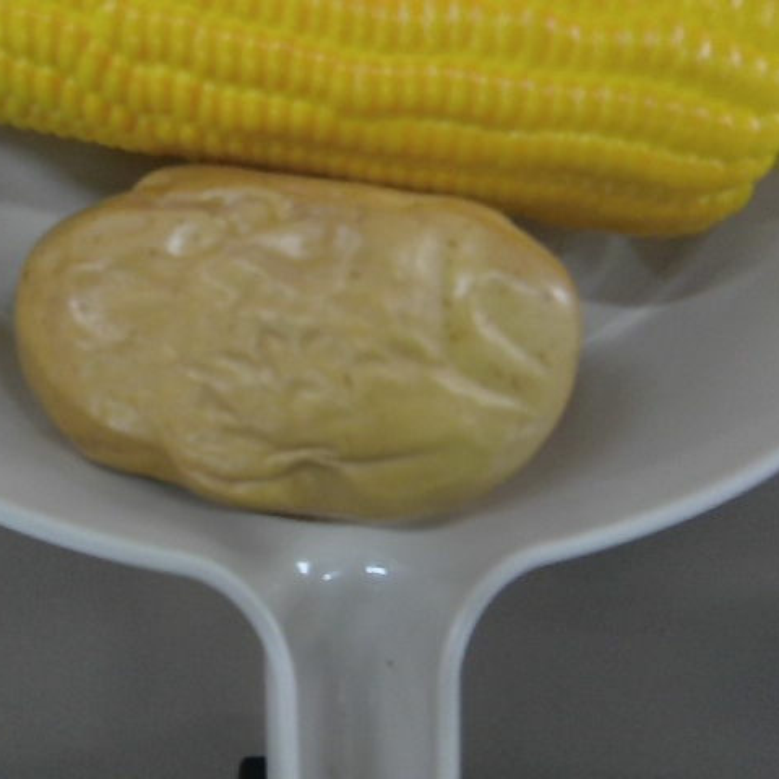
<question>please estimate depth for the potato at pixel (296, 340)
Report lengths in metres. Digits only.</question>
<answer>0.124</answer>
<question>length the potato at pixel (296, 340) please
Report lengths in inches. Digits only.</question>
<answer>3.9</answer>
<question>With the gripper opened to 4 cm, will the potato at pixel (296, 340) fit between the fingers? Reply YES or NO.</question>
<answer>NO.</answer>
